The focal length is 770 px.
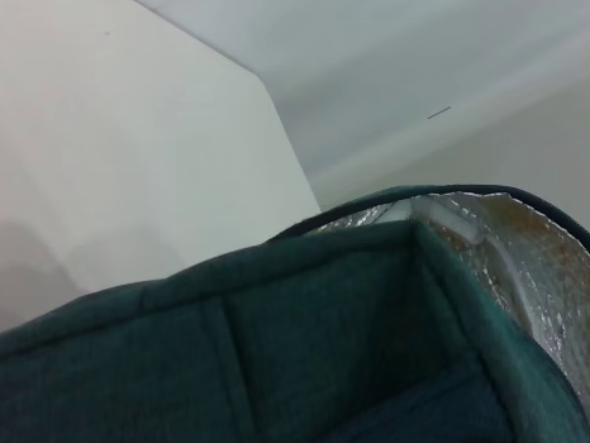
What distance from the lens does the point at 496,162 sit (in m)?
1.433

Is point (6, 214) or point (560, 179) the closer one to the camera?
point (6, 214)

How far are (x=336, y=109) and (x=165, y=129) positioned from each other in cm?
49.7

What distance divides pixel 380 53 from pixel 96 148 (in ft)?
1.652

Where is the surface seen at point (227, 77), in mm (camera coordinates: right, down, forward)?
(-61, -130, 702)

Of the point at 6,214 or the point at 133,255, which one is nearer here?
the point at 6,214

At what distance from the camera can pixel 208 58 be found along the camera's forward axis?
0.676 m

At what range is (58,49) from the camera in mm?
434

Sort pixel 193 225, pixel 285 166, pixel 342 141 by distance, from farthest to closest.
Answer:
pixel 342 141
pixel 285 166
pixel 193 225

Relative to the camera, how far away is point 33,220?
1.106ft

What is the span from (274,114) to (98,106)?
37.3cm

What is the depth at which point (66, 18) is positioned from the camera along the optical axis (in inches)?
18.14

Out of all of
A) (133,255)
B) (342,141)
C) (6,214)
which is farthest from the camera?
(342,141)

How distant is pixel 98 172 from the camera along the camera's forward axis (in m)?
0.409

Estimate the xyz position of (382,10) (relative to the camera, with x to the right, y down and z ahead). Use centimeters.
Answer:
(8.5, -20.4, 74.8)

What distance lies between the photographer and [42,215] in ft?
1.133

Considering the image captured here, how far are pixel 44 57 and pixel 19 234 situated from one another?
0.432 feet

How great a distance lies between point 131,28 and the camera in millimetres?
547

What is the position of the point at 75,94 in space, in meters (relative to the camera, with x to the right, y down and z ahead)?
(-0.119, -0.069, 0.427)

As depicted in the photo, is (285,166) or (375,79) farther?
(375,79)

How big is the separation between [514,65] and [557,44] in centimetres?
6.4

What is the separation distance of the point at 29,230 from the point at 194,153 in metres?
0.225

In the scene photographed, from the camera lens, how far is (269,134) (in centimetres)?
75.3
